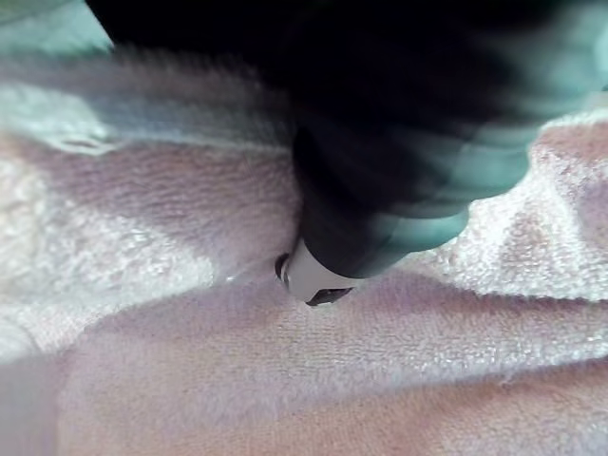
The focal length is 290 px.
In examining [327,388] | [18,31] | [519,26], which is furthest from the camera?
[327,388]

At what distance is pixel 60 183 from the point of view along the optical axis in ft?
0.269

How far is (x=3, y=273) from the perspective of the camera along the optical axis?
0.283ft

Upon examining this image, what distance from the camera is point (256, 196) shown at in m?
0.089

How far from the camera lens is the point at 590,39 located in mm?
33

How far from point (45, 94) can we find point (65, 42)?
0.049ft

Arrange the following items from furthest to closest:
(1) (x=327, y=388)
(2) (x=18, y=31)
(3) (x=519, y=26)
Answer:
(1) (x=327, y=388) → (2) (x=18, y=31) → (3) (x=519, y=26)

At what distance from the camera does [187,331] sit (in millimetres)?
117

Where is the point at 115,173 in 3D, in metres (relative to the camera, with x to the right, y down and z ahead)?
(-0.057, -0.019, 0.083)

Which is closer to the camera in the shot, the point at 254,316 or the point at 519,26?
the point at 519,26

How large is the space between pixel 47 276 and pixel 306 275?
0.082 meters

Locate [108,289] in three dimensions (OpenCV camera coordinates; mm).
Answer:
(-68, 17, 96)

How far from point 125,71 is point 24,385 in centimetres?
11.5

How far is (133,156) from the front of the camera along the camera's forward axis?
82mm

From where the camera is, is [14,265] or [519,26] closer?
[519,26]

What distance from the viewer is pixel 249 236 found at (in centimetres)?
9.3

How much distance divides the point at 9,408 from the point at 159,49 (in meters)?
0.130

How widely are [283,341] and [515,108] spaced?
107 mm

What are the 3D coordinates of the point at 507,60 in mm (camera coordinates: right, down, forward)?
(23, -21, 34)

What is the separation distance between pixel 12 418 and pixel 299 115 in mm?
143

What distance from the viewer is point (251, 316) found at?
11.8 cm

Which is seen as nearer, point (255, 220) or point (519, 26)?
point (519, 26)

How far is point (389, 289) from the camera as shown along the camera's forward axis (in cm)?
11.2
